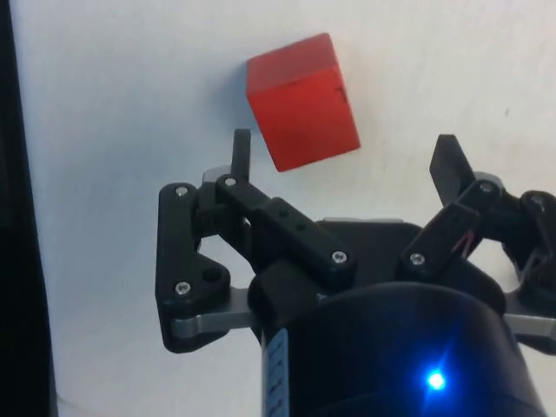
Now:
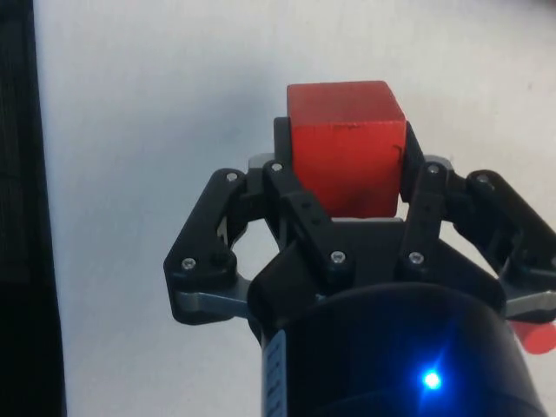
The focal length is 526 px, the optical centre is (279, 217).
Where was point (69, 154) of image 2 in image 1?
[51, 93]
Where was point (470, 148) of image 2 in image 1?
[531, 99]
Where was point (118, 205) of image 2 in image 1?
[111, 156]
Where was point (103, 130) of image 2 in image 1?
[92, 65]
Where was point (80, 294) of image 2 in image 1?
[68, 256]
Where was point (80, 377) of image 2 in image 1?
[70, 344]
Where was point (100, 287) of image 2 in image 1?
[91, 249]
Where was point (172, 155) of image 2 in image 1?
[175, 98]
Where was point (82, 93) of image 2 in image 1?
[64, 17]
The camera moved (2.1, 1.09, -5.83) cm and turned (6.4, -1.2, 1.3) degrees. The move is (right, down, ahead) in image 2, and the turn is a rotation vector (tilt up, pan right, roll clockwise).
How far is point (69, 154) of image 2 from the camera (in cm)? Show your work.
In image 1: (51, 93)
Lens distortion: small
Corrected for the turn = (51, 93) rotated by (-6.4, 1.2, -1.3) degrees = (66, 159)
Parallax in y = 159 - 154 = 5 px, too small to triangulate
Depth: about 38.6 cm
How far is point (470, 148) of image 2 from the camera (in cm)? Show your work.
In image 1: (531, 99)
Lens distortion: small
Corrected for the turn = (531, 99) rotated by (-6.4, 1.2, -1.3) degrees = (538, 153)
Parallax in x = 538 - 470 = 68 px
Pixels from centre = 538 - 279 = 259 px
Depth = (focal length * move right - pixels from centre * move ahead) / parallax = (526 * 2.1 - 259 * (-5.83)) / 68 = (1104.6 - (-1509.97)) / 68 = 2614.57 / 68 = 38.4 cm
